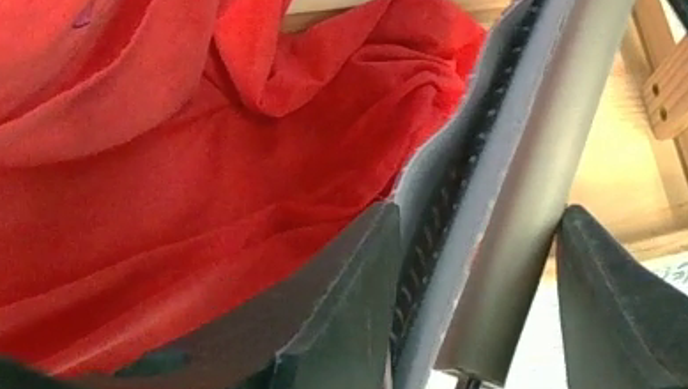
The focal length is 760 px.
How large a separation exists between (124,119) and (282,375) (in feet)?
0.944

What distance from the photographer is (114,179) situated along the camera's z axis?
0.423 meters

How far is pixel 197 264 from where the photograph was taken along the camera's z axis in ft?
1.519

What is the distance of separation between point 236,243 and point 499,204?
0.356 metres

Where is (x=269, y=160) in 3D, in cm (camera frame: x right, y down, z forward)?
(-4.8, -2.4, 53.4)

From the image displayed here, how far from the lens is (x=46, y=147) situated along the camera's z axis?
0.290m

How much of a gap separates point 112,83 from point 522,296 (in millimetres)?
222

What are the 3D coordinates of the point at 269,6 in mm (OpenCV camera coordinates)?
(-47, -123, 501)

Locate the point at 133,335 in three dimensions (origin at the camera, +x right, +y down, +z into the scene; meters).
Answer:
(-0.095, 0.064, 0.388)

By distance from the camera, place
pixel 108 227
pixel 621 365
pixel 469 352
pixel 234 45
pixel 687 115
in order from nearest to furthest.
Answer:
pixel 621 365, pixel 469 352, pixel 108 227, pixel 234 45, pixel 687 115

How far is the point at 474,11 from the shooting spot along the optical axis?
578 mm

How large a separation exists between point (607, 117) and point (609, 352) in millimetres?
536

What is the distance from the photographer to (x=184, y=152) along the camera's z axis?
1.657 feet

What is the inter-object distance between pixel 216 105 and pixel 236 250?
0.103 meters

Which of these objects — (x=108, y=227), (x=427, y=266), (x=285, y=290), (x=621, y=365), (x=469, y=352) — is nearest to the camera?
(x=621, y=365)

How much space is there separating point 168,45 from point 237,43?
0.487 feet

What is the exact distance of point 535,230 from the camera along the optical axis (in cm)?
13.8

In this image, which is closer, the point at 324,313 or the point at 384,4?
the point at 324,313

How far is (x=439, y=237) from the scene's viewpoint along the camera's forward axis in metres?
0.163

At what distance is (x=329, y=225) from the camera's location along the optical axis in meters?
0.503

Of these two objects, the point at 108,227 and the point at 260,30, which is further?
the point at 260,30

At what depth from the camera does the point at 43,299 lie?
0.993 feet

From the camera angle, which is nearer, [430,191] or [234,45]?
[430,191]
